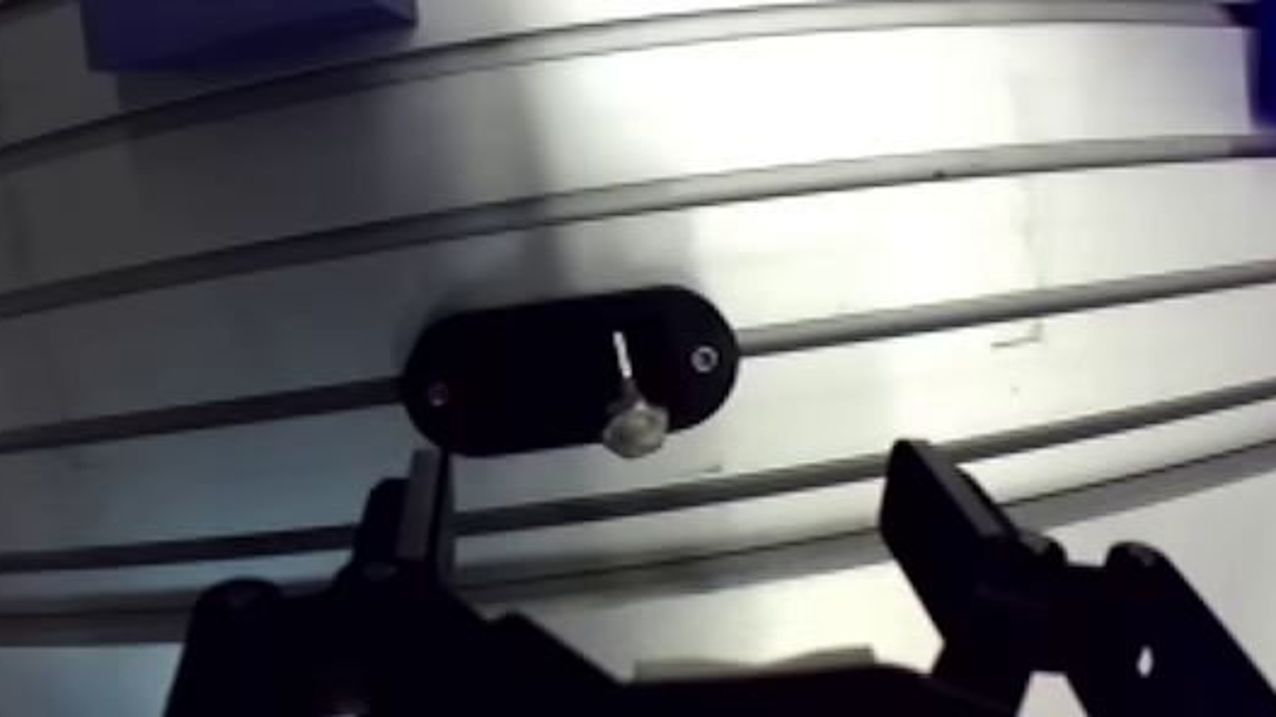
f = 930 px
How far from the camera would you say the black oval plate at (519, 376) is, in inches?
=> 11.1 inches
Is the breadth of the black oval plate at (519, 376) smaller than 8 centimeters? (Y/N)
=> Y
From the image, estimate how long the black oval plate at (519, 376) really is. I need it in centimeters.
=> 10.4 centimeters
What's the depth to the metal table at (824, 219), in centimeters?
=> 27.7 centimeters
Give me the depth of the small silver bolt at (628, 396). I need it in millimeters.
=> 249 millimeters
